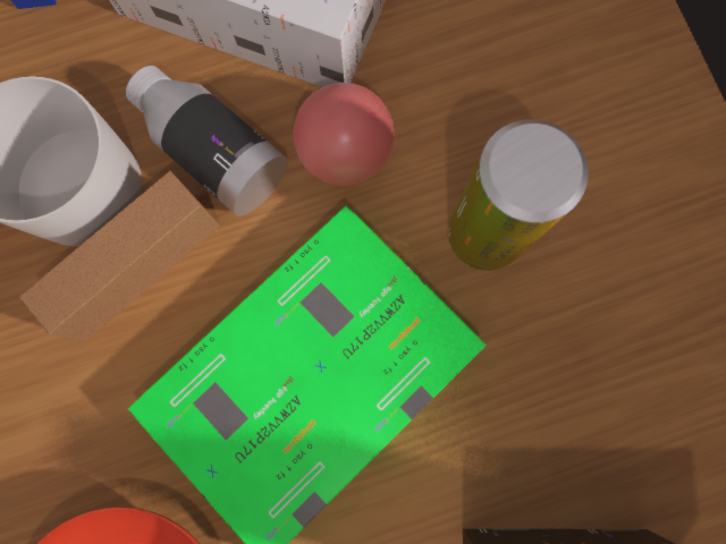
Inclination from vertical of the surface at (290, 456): 90°
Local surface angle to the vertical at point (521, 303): 90°
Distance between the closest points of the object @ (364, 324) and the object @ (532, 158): 1.3in
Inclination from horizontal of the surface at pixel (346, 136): 25°
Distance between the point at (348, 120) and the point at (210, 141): 3.5in
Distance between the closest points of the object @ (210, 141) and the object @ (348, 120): 0.3in
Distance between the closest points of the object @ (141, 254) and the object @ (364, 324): 2.2in
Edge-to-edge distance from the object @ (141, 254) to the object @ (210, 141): 0.3in
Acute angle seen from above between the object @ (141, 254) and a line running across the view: 42°
